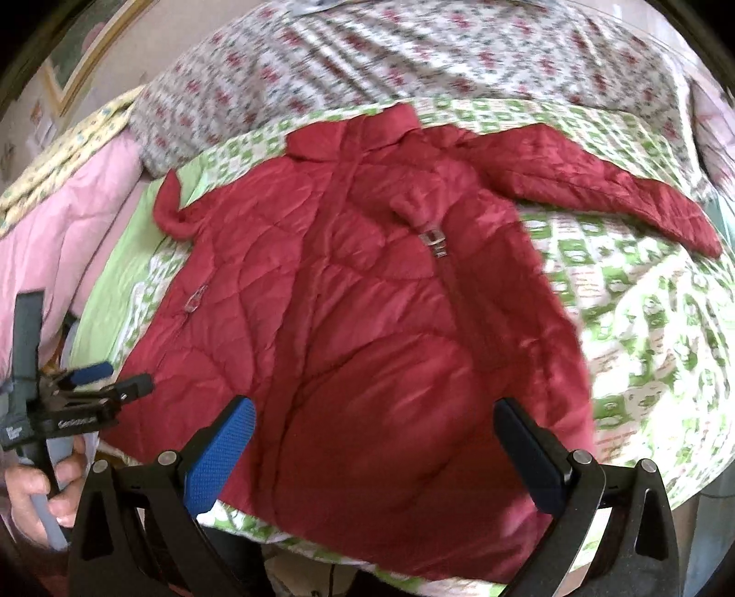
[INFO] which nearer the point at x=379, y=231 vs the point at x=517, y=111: the point at x=379, y=231
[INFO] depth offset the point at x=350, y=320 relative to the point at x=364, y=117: -23.8 cm
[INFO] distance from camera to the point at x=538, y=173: 25.1 cm
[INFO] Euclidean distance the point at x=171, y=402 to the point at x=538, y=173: 45.5 cm
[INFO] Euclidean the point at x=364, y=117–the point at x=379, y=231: 34.2 cm
